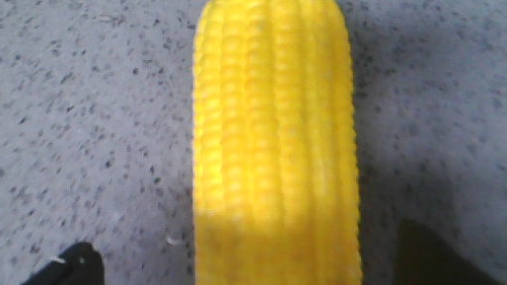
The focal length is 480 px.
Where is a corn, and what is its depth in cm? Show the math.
Position in the image: (277, 183)
Edge pixels: (194, 187), (358, 182)
Apparent size = sqrt((358 - 194)^2 + (187 - 182)^2) = 164 px
True size ≈ 4.8 cm
Depth = focal length * true size / apparent size = 480 * 4.8 / 164 = 14.0 cm
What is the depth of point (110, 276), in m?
0.168
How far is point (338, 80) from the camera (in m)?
0.141
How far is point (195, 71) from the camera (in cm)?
15.1
